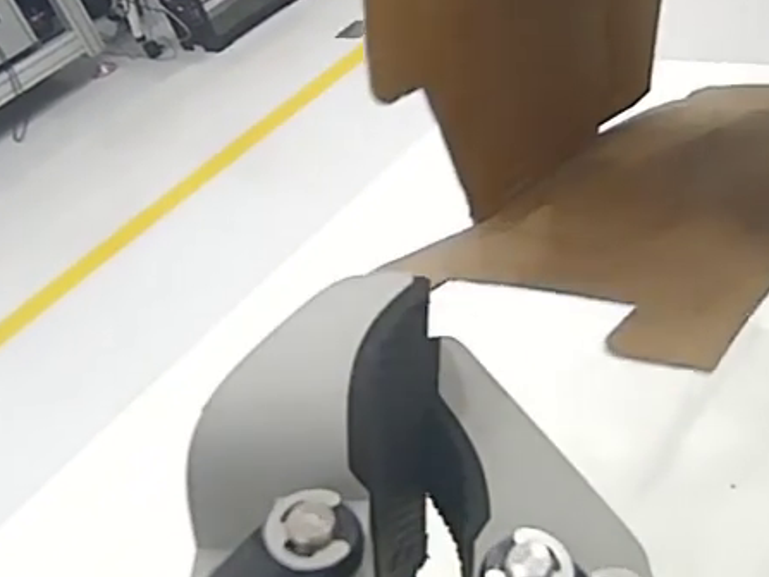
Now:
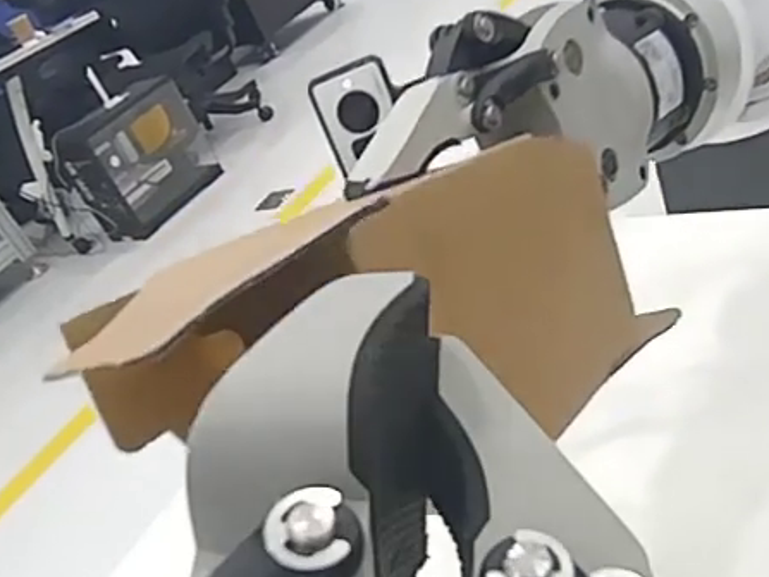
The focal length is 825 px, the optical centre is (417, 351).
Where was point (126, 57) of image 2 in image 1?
out of view
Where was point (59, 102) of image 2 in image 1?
out of view
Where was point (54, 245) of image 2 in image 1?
[124, 44]
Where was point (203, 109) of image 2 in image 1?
out of view
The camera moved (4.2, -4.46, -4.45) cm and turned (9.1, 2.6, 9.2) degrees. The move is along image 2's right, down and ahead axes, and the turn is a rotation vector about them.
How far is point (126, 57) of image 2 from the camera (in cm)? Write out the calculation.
Same point in image 1: out of view, so can't triangulate
Depth ≈ 359.5 cm
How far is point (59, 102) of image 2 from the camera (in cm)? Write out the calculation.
Same point in image 1: out of view, so can't triangulate
Depth ≈ 309.9 cm
